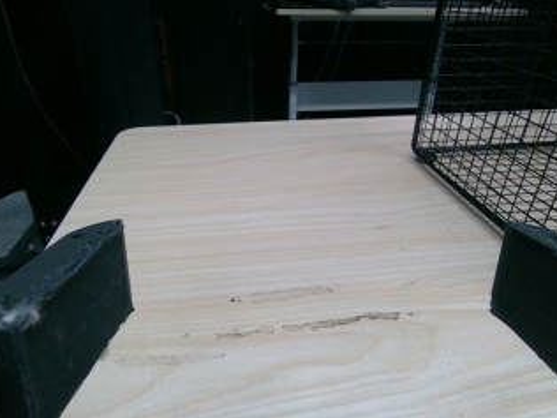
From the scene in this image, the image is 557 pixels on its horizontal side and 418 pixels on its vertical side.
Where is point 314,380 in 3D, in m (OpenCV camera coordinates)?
(0.016, 0.076, 0.170)

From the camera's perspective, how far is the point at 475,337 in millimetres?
191

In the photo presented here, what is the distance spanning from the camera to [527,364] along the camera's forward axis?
0.176 metres

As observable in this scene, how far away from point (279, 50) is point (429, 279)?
6.938 feet

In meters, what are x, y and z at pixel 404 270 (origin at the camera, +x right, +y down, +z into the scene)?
(0.078, 0.038, 0.236)

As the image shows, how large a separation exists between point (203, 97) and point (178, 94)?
0.136 metres

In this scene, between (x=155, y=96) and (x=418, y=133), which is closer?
(x=418, y=133)

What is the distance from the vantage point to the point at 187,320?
20.1cm

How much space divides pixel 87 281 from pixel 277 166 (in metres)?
0.308

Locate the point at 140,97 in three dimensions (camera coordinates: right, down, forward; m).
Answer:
(-0.468, -0.376, 1.289)

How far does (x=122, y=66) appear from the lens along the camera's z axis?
4.030ft

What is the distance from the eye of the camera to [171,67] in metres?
2.050

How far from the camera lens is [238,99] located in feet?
7.232

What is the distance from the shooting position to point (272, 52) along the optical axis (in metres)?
2.127

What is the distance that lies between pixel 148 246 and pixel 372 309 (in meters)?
0.150

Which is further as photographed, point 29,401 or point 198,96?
point 198,96

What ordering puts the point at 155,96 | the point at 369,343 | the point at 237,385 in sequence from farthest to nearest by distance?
the point at 155,96 → the point at 369,343 → the point at 237,385

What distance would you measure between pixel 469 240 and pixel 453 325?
87mm

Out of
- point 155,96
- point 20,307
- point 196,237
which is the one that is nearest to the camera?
point 20,307

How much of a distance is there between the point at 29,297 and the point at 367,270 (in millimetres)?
201

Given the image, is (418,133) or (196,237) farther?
(418,133)

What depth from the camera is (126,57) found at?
1218 millimetres

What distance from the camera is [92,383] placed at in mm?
168
